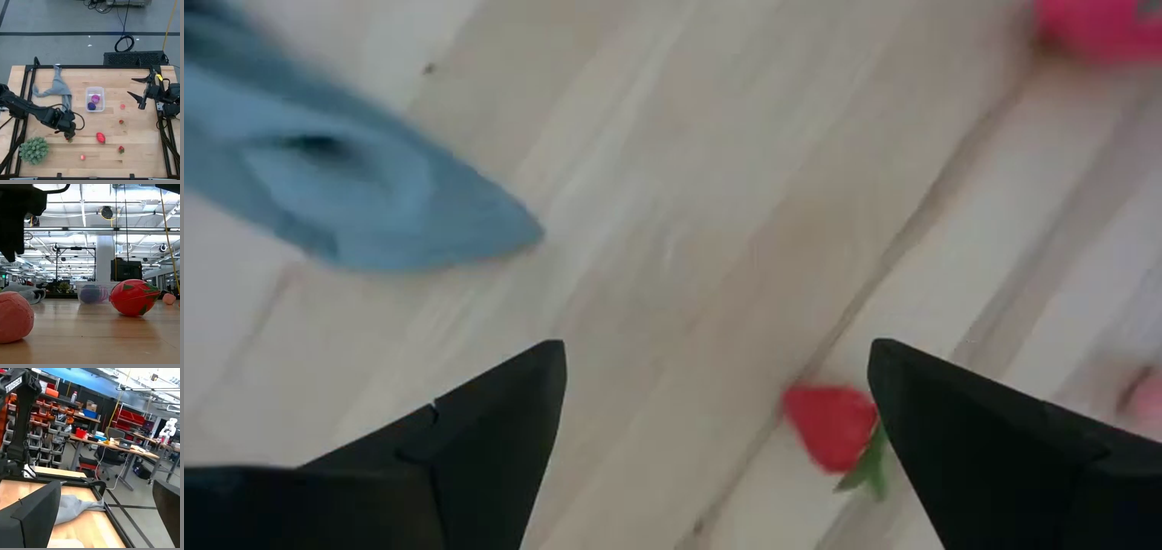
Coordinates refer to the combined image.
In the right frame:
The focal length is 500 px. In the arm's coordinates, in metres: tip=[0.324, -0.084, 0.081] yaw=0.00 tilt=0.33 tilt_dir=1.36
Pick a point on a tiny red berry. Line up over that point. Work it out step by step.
Tiny red berry: pixel (832, 425)
Where the gripper would land: (687, 320)
Offset right in the image ≈ 0.050 m
Offset up in the image ≈ -0.036 m
Image right, in the arm's axes = (cos(yaw), sin(yaw)) = (cos(0.00), sin(0.00)) = (1.000, 0.000)
Image up, in the arm's axes = (-sin(yaw), cos(yaw)) = (0.000, 1.000)
Move = offset right × image right + offset up × image up = 0.050 × (1.000, 0.000) + (-0.036) × (0.000, 1.000) = (0.050, -0.036) m
Goal = tip + move = (0.324, -0.084) + (0.050, -0.036) = (0.374, -0.120) m
Distance to move = √(0.050² + (-0.036)²) = 0.062 m
Already lined up (within 0.02 m)? 0.062 ≥ 0.02, so no
